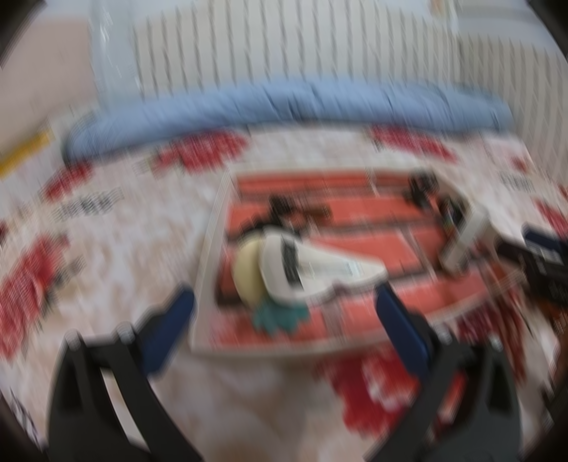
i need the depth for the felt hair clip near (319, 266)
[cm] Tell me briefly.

About 16.8 centimeters.

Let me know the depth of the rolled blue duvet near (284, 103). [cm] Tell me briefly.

Maybe 56.4 centimeters.

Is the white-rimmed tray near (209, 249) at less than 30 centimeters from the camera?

yes

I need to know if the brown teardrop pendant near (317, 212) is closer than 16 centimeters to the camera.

no

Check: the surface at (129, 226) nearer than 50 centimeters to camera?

yes

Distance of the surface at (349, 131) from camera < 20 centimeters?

no

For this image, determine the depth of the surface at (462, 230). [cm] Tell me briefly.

I'd estimate 16.0 centimeters.

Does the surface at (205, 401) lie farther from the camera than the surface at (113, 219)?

no

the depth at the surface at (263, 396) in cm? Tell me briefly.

Roughly 11.0 centimeters.

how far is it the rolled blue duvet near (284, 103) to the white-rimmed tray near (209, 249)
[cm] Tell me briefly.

I get 54.4 centimeters.

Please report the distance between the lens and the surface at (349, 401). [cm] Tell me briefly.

Looks like 10.4 centimeters.

